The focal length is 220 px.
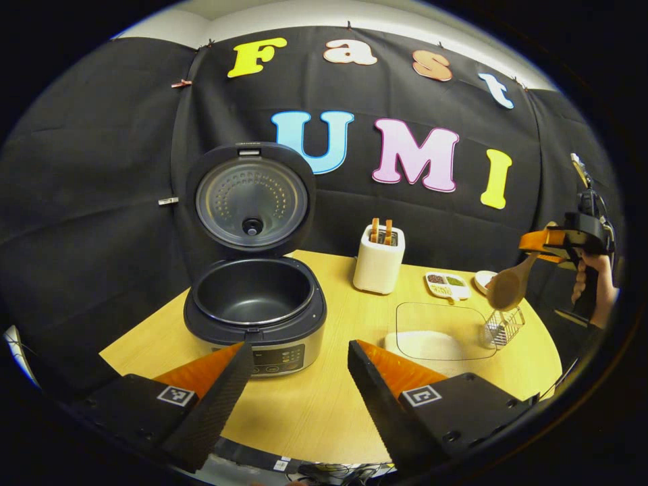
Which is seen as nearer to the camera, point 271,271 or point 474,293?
point 271,271

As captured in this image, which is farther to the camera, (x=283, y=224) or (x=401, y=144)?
(x=401, y=144)

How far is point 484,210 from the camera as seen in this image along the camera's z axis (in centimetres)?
72.6

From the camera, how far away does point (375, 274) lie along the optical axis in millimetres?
583

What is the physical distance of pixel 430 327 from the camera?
462 millimetres

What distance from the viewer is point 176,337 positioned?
34.8 cm

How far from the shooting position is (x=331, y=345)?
406mm

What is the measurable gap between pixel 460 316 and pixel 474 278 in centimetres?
26.1

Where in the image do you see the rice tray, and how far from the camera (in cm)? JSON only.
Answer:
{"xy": [443, 332], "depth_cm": 43.3}

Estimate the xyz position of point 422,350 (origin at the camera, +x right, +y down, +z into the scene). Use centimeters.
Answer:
(21.5, 25.3, 36.7)

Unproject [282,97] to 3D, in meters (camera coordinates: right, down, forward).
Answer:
(-0.156, -0.709, 0.711)

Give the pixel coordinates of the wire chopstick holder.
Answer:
[503, 325]

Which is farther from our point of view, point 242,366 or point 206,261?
point 206,261

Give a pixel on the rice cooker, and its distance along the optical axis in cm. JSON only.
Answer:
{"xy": [254, 307], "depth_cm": 42.8}

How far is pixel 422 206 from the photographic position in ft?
2.56

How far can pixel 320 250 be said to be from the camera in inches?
35.75

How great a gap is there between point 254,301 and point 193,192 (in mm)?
288

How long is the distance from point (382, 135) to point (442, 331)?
771 mm

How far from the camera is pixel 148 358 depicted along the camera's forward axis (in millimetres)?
264

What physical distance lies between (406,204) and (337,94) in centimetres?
58.6
